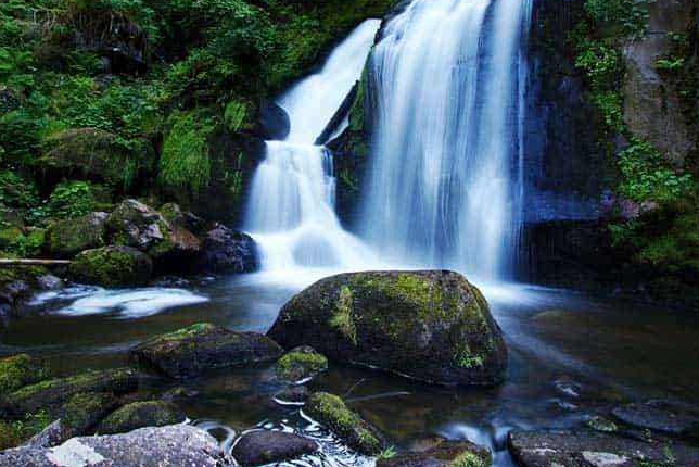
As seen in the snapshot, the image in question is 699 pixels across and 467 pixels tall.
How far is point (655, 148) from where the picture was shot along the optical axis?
774cm

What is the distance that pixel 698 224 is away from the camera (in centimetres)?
730

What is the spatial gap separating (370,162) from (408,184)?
921 millimetres

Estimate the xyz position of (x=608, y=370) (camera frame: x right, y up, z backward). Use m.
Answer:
(2.46, -1.29, -4.91)

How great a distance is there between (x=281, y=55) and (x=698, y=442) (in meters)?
11.2

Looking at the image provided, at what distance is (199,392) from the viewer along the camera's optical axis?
4033mm

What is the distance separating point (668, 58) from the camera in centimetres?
776

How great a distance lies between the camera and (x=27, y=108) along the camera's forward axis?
33.7 ft

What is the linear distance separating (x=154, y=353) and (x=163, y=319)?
5.31ft

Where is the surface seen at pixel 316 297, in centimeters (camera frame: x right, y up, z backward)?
(-32, -60, -490)

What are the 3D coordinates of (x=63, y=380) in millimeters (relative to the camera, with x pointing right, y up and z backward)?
(-2104, -1067, -3729)

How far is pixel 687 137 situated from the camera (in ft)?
24.7

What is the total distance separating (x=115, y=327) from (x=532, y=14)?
27.5 feet

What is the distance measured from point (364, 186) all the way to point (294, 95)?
360cm

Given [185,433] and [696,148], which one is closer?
[185,433]

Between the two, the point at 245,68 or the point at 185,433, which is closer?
the point at 185,433

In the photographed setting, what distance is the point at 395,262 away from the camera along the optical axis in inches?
357

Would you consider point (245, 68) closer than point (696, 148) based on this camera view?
No

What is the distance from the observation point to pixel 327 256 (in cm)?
916

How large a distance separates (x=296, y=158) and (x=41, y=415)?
7283mm

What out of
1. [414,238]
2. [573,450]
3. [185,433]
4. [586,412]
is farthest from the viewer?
[414,238]

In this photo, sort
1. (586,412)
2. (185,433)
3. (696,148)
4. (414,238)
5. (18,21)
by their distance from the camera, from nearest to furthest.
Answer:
(185,433), (586,412), (696,148), (414,238), (18,21)

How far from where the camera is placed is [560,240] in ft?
26.5
